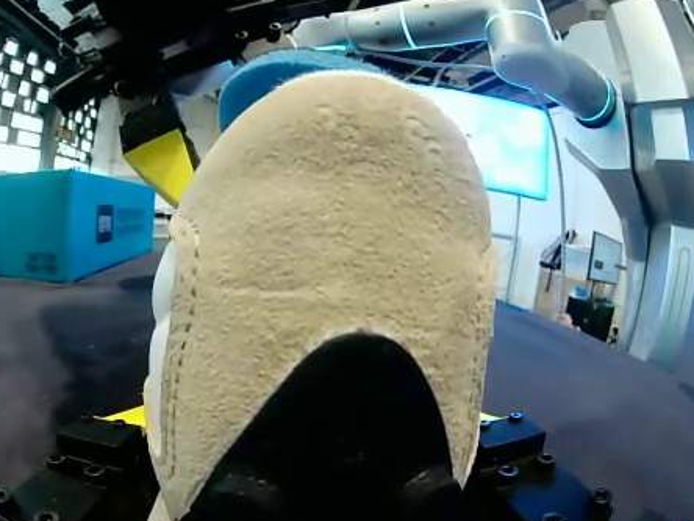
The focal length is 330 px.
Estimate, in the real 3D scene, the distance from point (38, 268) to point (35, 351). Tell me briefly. 8.6 in or so.
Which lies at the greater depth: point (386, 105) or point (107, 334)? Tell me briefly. It's point (107, 334).
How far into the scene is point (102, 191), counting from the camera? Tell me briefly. I'd say 14.2 in.
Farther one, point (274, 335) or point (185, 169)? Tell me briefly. That would be point (185, 169).
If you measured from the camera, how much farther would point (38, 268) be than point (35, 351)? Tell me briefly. Point (38, 268) is farther by 5.2 in.
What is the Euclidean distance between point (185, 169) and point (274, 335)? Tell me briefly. Somewhere around 3.3 in.
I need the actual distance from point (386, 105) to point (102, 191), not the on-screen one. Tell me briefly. About 18.3 in.
